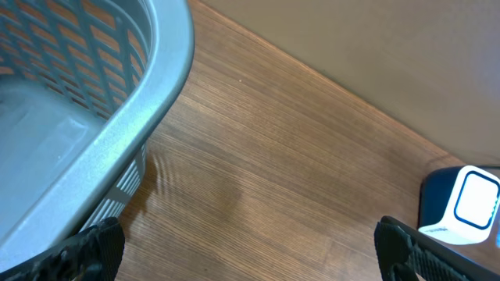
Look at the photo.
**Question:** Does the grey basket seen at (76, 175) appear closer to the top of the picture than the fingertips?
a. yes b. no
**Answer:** a.

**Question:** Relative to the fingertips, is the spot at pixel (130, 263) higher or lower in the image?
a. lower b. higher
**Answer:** a.

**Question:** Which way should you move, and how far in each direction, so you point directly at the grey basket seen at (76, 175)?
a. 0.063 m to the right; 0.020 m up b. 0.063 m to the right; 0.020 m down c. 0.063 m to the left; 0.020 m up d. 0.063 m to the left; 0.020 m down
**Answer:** c.

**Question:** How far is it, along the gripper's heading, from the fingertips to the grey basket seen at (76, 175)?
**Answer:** 0.007 m

